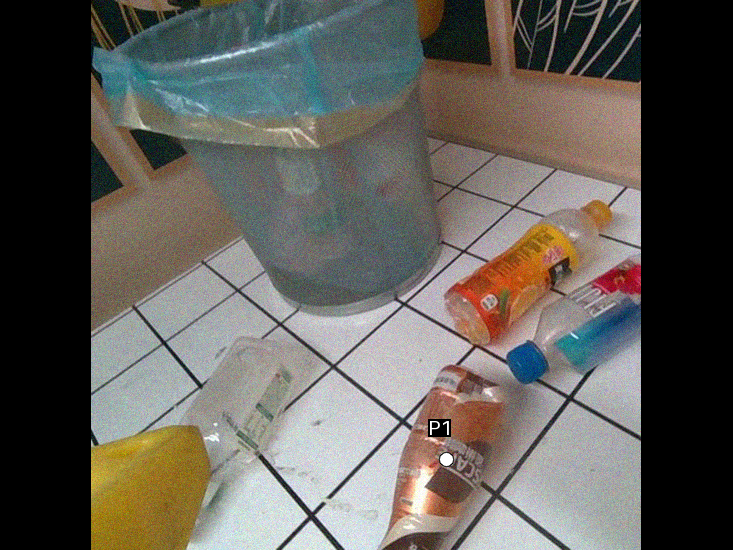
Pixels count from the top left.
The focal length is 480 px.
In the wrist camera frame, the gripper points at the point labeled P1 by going down.
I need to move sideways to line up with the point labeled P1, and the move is 1.0 centimeters right.
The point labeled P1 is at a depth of 31.9 centimeters.
